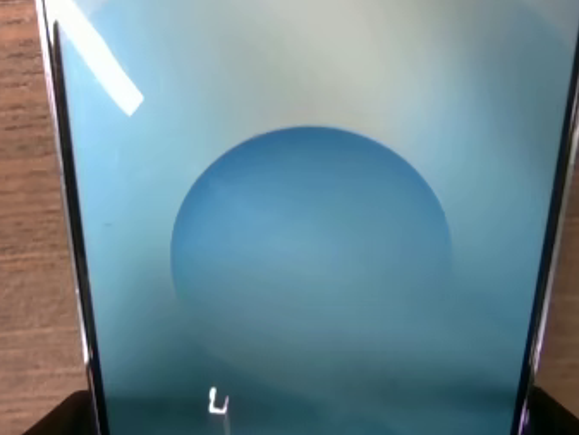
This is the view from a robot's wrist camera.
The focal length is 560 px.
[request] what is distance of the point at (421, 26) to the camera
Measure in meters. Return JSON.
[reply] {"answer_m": 0.072}
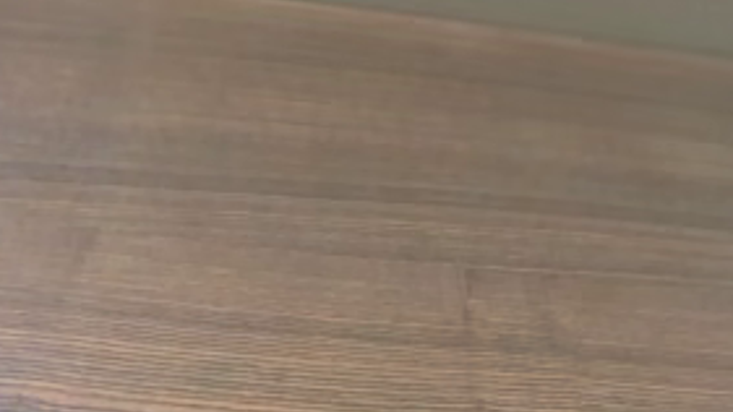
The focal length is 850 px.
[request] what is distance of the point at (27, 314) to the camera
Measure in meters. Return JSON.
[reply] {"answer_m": 0.338}
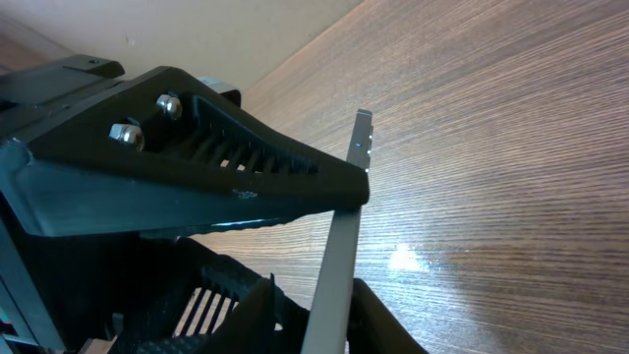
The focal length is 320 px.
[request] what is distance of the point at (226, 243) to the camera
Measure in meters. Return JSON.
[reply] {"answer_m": 0.450}
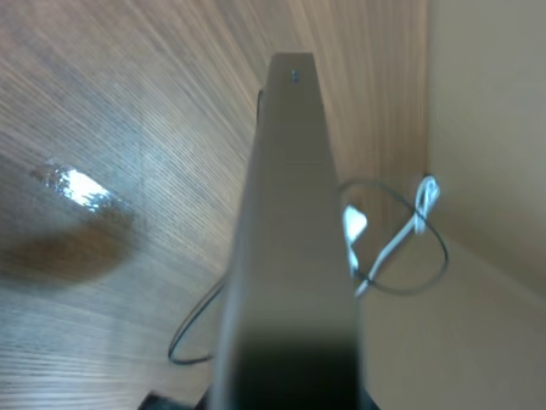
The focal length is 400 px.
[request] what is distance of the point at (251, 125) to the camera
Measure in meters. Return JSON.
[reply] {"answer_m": 0.350}
